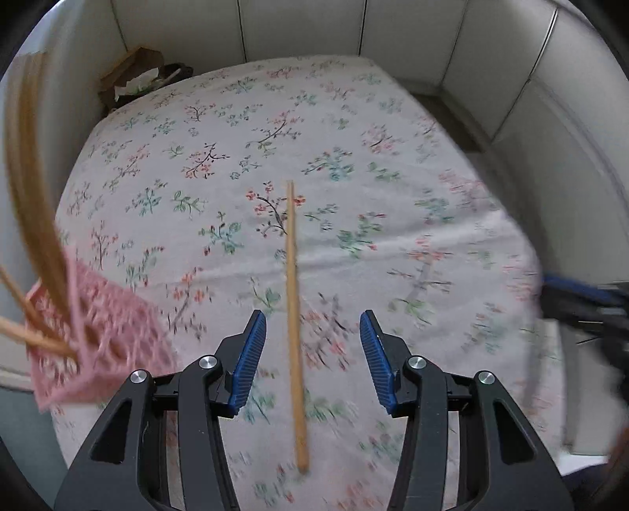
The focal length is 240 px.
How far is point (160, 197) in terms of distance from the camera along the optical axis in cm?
20.9

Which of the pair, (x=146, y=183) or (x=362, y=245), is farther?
(x=146, y=183)

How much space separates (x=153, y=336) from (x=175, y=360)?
26mm

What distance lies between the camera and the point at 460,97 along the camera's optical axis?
27.00 inches

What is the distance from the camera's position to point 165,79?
0.368 meters

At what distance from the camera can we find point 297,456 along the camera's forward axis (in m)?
0.128

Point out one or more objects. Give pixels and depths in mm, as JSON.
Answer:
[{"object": "flowered bench", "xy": [354, 130], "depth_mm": 250}, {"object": "wooden chopstick", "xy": [293, 299], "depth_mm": 175}]

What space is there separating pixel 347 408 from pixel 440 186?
8.82 inches

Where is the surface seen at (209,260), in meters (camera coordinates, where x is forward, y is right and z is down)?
(0.186, -0.086, 0.002)

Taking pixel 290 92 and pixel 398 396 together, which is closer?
pixel 398 396

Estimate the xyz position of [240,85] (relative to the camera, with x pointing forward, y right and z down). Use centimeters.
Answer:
(28.6, -11.2, -26.0)

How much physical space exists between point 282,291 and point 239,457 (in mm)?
135

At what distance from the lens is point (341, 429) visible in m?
0.138

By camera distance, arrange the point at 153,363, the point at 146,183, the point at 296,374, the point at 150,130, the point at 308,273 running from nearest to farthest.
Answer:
the point at 153,363, the point at 296,374, the point at 308,273, the point at 146,183, the point at 150,130

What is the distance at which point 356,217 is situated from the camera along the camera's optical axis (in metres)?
0.206

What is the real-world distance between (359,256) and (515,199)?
0.791 m

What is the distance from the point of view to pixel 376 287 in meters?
0.181

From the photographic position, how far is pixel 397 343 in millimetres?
90
